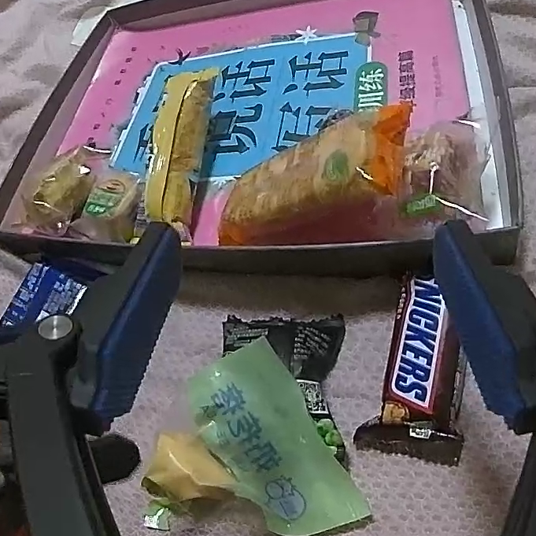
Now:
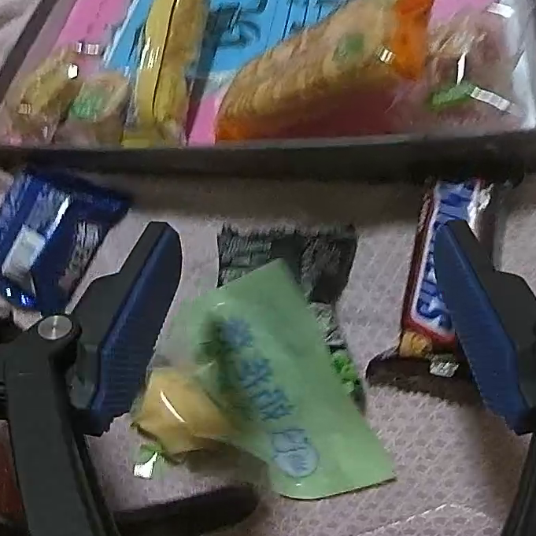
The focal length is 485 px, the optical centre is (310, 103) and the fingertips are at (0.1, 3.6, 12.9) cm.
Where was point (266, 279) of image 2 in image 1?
[258, 354]
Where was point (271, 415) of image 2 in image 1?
[263, 466]
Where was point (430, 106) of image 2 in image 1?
[405, 214]
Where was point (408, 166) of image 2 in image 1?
[387, 265]
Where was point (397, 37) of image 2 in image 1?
[375, 158]
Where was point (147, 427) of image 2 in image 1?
[155, 480]
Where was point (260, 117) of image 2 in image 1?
[259, 224]
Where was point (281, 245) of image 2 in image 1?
[277, 331]
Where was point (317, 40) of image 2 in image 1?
[308, 156]
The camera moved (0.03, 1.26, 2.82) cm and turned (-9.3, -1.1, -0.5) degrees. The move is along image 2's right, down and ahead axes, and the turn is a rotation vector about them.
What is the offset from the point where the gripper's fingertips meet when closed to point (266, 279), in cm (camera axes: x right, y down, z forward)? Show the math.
Match in image 1: (258, 354)
Lens distortion: too large to triangulate
Depth by eye: about 14.2 cm
Right of the camera: about -1.4 cm
Down from the camera: about 5.4 cm
Offset = (right, down, depth) - fingertips = (-1.4, 5.4, 14.2) - (0.1, 3.6, 12.9) = (-1.5, 1.8, 1.3) cm
Between the fingers? no
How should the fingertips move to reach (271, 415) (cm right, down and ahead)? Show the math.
Match in image 1: (263, 466)
Lens distortion: too large to triangulate
Depth by eye: about 12.5 cm
Right of the camera: about -1.2 cm
Down from the camera: about 9.5 cm
Offset = (right, down, depth) - fingertips = (-1.2, 9.5, 12.5) - (0.1, 3.6, 12.9) = (-1.3, 5.9, -0.4) cm
Between the fingers? no
